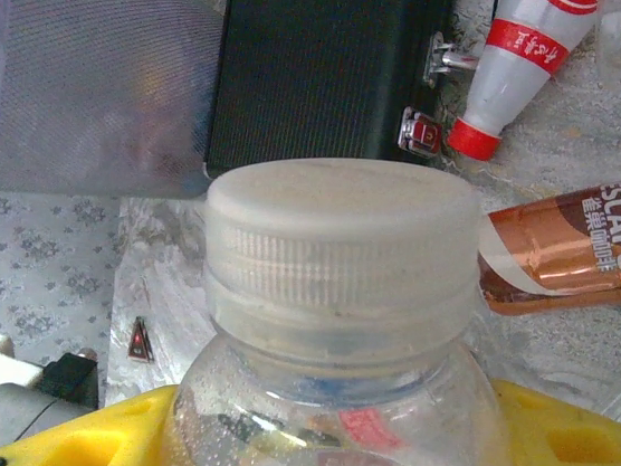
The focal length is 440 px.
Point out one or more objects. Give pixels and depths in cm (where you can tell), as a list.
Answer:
- clear bottle (331, 345)
- black case (325, 65): 30.7 cm

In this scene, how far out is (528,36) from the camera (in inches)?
9.12

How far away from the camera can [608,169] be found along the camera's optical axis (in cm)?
23.7

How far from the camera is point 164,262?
1.926 ft

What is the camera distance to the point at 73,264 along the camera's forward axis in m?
0.70

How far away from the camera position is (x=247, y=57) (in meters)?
0.37

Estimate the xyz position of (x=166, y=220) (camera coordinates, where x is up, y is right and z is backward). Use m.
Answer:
(0.016, -0.191, -0.588)

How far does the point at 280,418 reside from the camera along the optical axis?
6.7 centimetres

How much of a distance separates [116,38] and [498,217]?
33.8cm

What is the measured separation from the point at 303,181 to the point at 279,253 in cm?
2.2

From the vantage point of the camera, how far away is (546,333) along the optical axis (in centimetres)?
25.4

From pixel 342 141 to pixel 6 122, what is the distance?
0.743 feet

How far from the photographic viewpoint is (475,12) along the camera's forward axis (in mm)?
297

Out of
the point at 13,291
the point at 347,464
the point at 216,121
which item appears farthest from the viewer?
the point at 13,291

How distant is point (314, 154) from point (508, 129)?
0.13 metres

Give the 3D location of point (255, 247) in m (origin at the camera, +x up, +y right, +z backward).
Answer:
(-0.002, -0.008, -0.066)

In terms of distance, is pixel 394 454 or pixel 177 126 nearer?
pixel 394 454

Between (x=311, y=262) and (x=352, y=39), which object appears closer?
(x=311, y=262)
